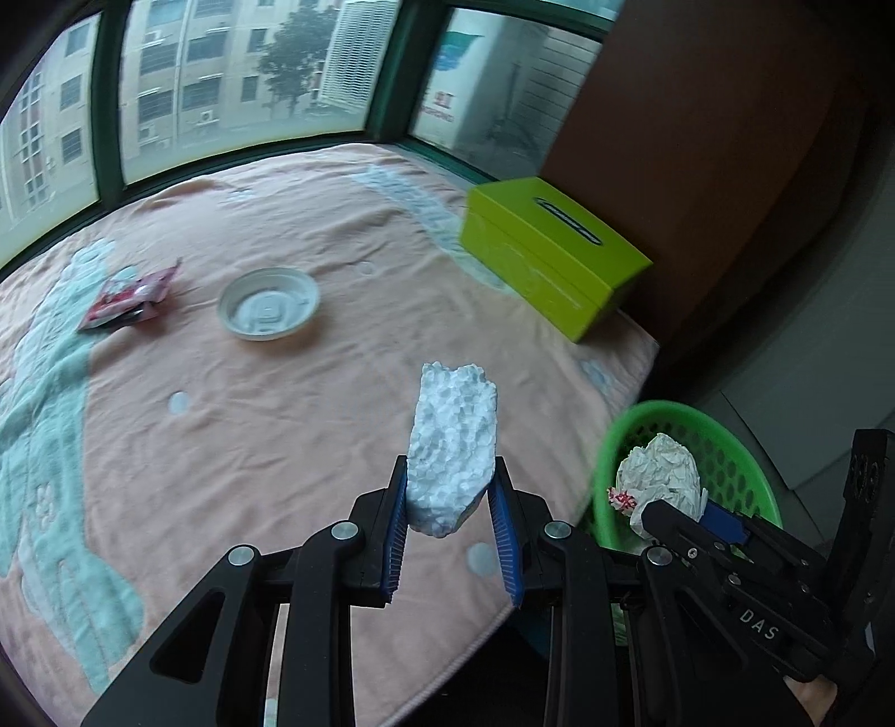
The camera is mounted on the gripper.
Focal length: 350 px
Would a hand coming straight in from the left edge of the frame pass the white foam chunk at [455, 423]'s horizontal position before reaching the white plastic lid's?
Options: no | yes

no

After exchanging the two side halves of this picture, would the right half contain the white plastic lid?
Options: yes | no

yes

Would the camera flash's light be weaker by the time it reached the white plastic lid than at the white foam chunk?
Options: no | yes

yes

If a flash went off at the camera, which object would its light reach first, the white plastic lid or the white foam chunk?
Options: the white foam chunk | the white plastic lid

the white foam chunk

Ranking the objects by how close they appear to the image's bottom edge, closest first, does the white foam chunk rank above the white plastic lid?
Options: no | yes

yes

